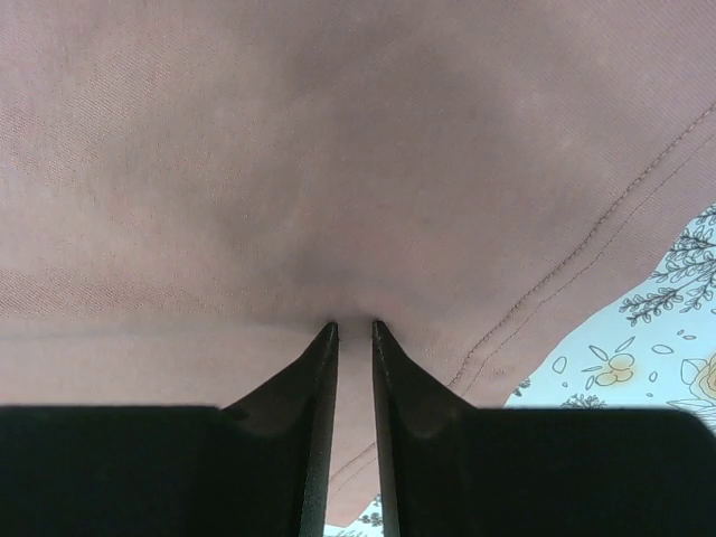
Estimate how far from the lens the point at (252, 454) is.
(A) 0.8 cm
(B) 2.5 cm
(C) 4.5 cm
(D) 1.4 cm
(C)
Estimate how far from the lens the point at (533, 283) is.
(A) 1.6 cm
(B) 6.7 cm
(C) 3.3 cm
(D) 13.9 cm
(D)
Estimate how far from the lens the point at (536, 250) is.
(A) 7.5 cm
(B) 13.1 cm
(B)
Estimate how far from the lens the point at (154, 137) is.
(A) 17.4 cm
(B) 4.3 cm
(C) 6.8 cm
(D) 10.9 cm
(D)
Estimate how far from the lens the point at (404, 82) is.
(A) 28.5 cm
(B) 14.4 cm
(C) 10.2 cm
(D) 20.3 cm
(C)
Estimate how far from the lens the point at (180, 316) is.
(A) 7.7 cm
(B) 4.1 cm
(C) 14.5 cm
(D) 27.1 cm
(C)
